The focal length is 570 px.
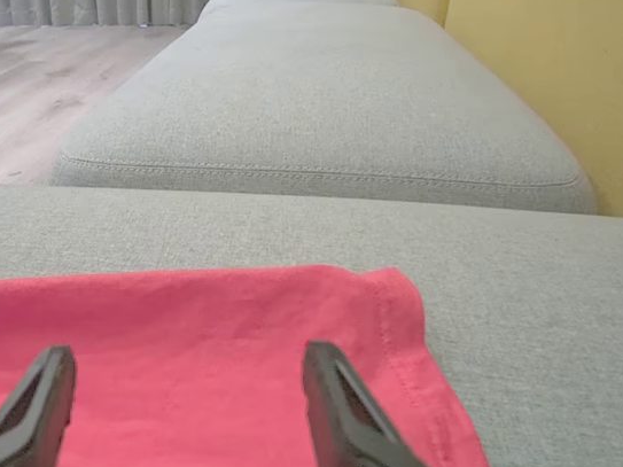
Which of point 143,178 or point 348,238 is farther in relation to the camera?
point 143,178

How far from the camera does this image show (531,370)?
0.769ft

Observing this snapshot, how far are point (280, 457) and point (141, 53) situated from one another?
9.193 ft

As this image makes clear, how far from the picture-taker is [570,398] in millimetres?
223

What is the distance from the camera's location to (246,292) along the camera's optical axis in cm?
21.7

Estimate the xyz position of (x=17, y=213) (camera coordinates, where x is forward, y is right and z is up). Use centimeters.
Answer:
(32.4, -17.9, 1.5)

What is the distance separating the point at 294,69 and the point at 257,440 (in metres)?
0.623

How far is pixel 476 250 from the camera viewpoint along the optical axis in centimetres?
33.1

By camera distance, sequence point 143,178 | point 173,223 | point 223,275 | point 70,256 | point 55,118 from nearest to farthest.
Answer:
point 223,275 < point 70,256 < point 173,223 < point 143,178 < point 55,118

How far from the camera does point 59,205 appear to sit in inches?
13.46

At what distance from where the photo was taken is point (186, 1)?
342.7 cm

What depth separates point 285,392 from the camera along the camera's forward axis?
0.191 meters

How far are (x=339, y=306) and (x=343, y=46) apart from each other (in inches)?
28.66

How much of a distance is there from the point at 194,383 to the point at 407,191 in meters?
0.393

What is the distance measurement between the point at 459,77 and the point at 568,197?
28.3 centimetres

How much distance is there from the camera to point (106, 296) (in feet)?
0.659

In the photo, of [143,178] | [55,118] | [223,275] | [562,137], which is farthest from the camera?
[55,118]

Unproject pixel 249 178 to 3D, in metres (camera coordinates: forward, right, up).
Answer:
(0.547, -0.059, 0.052)

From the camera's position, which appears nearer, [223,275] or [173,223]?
[223,275]

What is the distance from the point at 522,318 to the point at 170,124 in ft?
1.389

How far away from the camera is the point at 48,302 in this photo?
19.3 centimetres

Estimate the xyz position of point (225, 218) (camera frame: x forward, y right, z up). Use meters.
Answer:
(0.341, -0.051, 0.009)

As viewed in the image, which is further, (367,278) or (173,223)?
(173,223)
